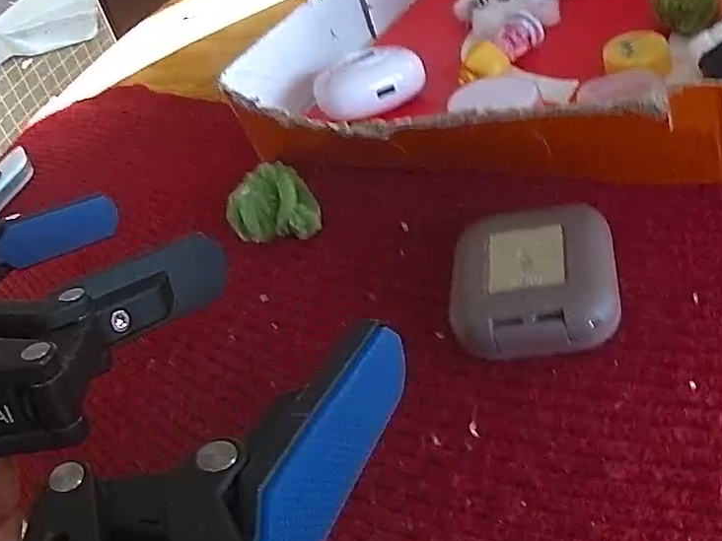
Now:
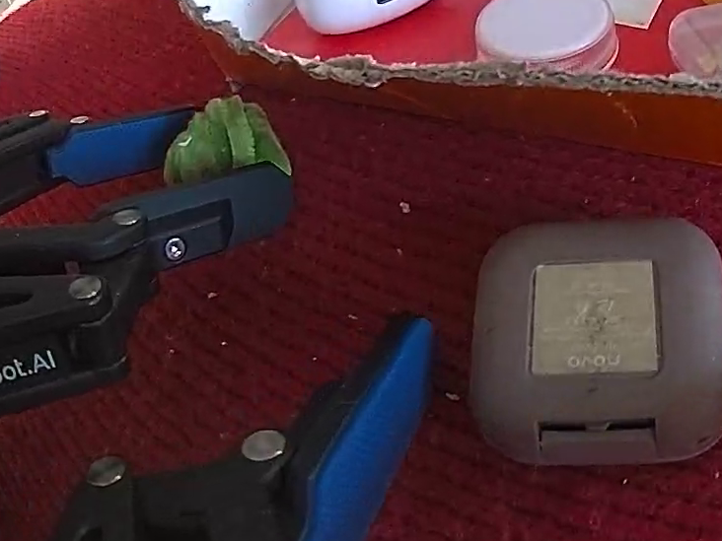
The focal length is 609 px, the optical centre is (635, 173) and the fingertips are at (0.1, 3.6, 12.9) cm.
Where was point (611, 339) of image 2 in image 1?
[536, 268]
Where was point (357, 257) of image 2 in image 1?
[372, 261]
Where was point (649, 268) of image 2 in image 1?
[559, 229]
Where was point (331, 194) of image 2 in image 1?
[351, 224]
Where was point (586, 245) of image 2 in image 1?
[521, 221]
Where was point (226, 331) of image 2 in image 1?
[278, 319]
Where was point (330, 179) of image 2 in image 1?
[349, 215]
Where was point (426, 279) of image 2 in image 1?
[420, 268]
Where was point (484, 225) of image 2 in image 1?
[459, 231]
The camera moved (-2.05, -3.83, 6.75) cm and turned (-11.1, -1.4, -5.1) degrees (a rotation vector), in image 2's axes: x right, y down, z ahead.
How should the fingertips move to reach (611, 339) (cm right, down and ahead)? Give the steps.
In image 1: (536, 268)
Lens distortion: small
Corrected for the turn = (536, 268) rotated by (11.1, 1.4, 5.1) degrees = (549, 141)
Parallax in y = 141 - 339 = -198 px
Pixels from centre = 141 - 173 = -32 px
Depth = (focal length * move down - pixels from centre * move ahead) / parallax = (609 * (-3.83) - (-32) * 6.75) / (-198) = (-2332.47 - (-216)) / (-198) = -2116.47 / (-198) = 10.7 cm
Right of the camera = (x - centre x) * depth / focal length = (611 - 635) * 10.7 / 609 = -0.4 cm
Down from the camera = (y - centre y) * depth / focal length = (339 - 173) * 10.7 / 609 = 2.9 cm
From the fingertips = (right, down, depth) - fingertips = (-0.4, 2.9, 10.7) - (0.1, 3.6, 12.9) = (-0.5, -0.7, -2.2) cm
Would the fingertips close on that exact spot? maybe
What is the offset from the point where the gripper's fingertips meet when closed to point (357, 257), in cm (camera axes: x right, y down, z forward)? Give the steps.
In image 1: (372, 261)
Lens distortion: large, but it mostly cancels out here
Corrected for the turn = (372, 261) rotated by (11.1, 1.4, 5.1) degrees = (389, 120)
Parallax in y = 120 - 257 = -137 px
Pixels from centre = 120 - 173 = -53 px
Depth = (focal length * move down - pixels from centre * move ahead) / parallax = (609 * (-3.83) - (-53) * 6.75) / (-137) = (-2332.47 - (-357.75)) / (-137) = -1974.72 / (-137) = 14.4 cm
Right of the camera ~ -7.2 cm
Down from the camera ~ 2.2 cm
From the fingertips = (right, down, depth) - fingertips = (-7.2, 2.2, 14.4) - (0.1, 3.6, 12.9) = (-7.3, -1.4, 1.5) cm
Would the fingertips close on that exact spot? no
